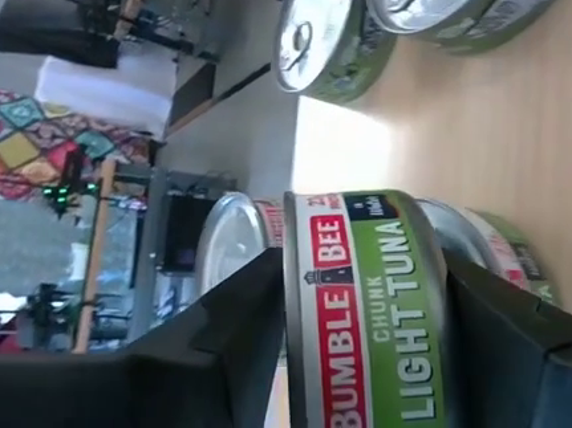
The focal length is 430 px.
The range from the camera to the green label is 7.8 cm.
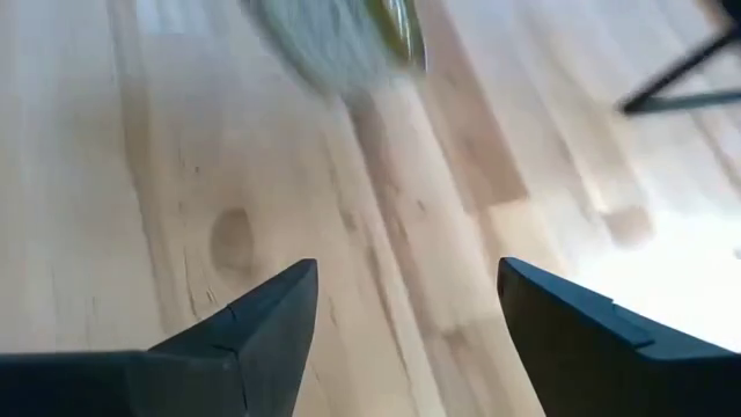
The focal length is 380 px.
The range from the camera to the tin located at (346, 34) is 21.0 cm.
